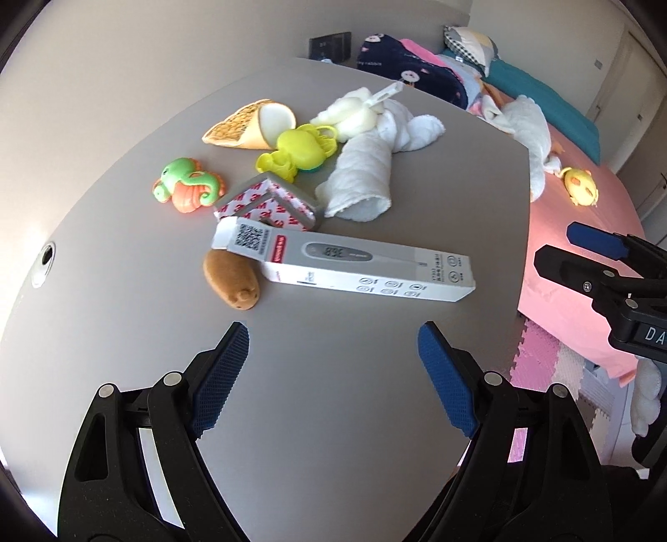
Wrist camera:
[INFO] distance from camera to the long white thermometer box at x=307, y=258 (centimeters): 16.1
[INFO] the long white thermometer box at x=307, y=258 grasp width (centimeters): 3.6
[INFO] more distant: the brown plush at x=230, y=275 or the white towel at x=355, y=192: white towel
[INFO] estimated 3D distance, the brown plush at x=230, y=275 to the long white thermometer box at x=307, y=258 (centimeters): 4.9
